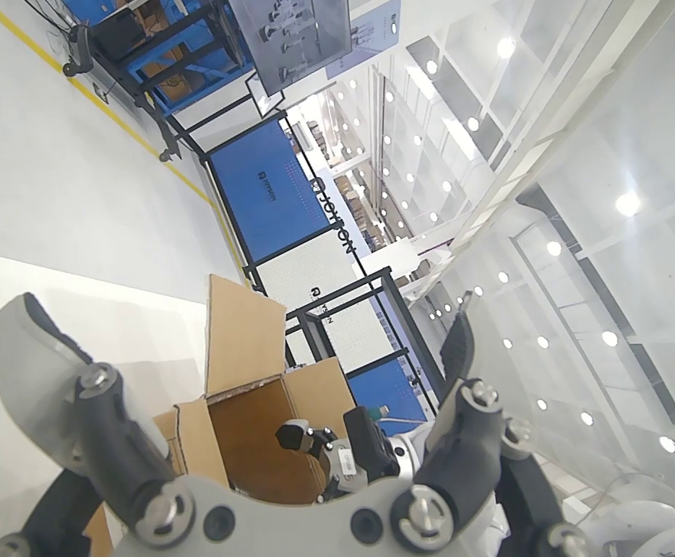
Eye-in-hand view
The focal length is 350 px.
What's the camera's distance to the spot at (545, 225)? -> approx. 594.1 centimeters
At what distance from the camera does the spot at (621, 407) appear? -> approx. 593.7 centimeters
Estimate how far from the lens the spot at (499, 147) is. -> approx. 548.9 centimeters
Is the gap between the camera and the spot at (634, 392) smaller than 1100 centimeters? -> yes
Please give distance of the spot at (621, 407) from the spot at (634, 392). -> approx. 52.0 centimeters
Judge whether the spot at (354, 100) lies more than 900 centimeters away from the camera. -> no
